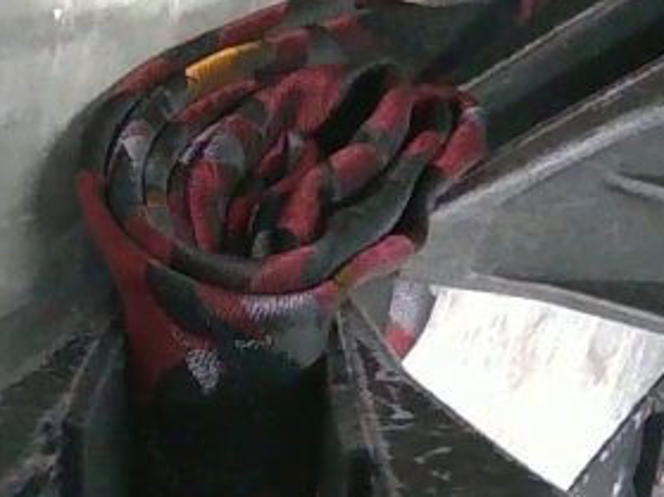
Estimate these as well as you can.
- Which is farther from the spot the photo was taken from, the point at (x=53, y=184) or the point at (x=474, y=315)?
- The point at (x=474, y=315)
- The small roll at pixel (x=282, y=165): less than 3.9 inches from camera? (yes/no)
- No
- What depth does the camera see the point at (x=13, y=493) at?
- 2.9 inches
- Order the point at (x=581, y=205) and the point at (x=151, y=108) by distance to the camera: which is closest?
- The point at (x=151, y=108)
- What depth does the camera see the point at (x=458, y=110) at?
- 6.3 inches
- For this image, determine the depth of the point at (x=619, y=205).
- 6.6 inches
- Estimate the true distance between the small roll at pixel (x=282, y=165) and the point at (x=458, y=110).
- 1.2 inches
